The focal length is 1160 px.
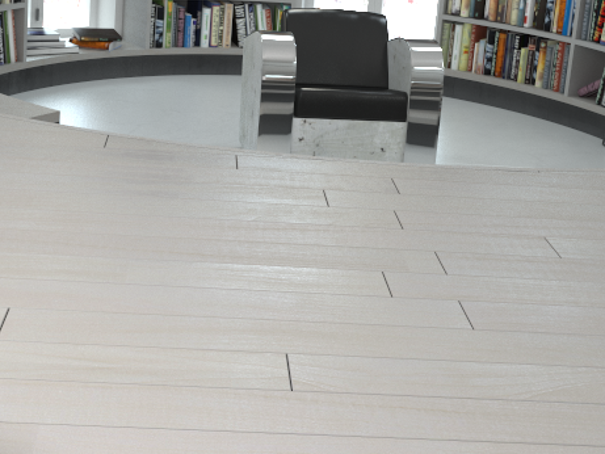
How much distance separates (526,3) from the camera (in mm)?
6824

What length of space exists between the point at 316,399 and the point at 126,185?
1.08 m

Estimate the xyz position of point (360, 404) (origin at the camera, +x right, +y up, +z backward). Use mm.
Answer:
(87, -266, -1797)

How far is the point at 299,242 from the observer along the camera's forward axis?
2457 mm

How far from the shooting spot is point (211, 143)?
5753mm

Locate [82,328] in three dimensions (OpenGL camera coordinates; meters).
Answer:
(-0.37, -0.17, -1.97)

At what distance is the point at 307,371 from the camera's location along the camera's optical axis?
189 cm

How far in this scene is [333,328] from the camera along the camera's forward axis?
2054mm

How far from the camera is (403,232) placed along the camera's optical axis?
2.57 m

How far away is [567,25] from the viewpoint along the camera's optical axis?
6662 millimetres

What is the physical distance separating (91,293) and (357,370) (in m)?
0.52

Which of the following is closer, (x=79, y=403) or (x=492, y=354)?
(x=79, y=403)

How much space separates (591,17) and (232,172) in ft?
13.8

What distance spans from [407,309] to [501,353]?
0.22 m

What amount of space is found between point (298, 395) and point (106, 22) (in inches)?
230

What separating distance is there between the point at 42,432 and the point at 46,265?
2.05 feet

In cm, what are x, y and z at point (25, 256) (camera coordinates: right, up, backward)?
(-53, -6, -225)

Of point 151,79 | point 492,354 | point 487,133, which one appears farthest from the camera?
point 151,79

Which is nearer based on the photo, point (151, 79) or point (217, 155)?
point (217, 155)

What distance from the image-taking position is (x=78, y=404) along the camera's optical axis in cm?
172

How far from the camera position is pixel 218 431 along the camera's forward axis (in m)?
1.69

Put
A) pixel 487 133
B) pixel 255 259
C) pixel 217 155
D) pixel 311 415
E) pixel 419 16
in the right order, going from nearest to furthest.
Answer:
1. pixel 311 415
2. pixel 255 259
3. pixel 217 155
4. pixel 487 133
5. pixel 419 16

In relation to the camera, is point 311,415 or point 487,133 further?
point 487,133
